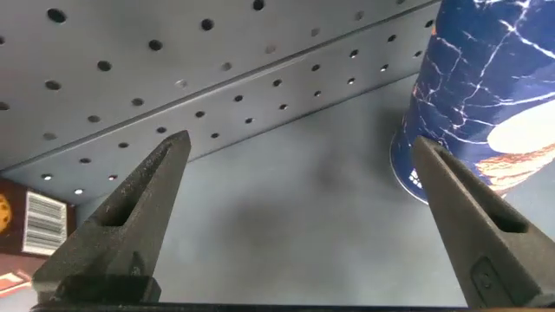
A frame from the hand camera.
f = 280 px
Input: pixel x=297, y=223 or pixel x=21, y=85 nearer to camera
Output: Going with pixel x=21, y=85.
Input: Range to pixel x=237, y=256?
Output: Maybe 0.170m.
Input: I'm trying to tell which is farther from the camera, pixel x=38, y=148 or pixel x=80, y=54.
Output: Pixel x=38, y=148 is the farther one.
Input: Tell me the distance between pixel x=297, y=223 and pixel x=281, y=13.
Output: Close to 0.116m.
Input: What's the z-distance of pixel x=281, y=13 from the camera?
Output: Depth: 0.138m.
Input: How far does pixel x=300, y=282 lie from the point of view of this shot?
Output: 0.158m.
